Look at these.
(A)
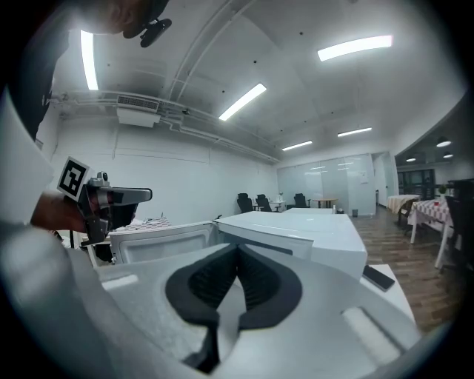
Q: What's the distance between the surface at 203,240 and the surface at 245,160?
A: 450 cm.
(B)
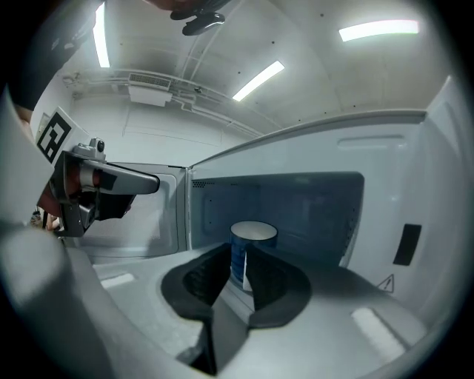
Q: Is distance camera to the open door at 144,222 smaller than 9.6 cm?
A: No.
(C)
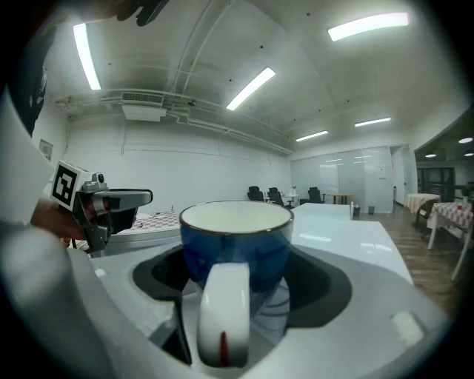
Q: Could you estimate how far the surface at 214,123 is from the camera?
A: 276 cm.
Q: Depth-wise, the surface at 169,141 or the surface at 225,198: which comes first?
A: The surface at 169,141.
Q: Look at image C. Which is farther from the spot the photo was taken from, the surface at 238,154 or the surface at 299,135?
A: The surface at 299,135.
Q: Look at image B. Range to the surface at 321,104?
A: 268 cm.
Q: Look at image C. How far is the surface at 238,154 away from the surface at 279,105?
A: 224 cm.
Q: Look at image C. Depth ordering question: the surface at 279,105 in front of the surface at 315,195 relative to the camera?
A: Yes.
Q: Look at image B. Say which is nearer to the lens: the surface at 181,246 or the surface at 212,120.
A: The surface at 181,246.
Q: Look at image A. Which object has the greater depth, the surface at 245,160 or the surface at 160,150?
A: The surface at 245,160.
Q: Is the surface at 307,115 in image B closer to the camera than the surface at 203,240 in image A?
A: No.
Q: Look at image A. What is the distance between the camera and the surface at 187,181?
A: 306 cm.
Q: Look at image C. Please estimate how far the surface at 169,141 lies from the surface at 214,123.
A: 132 cm.
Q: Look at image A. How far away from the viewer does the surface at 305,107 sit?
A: 289 cm.
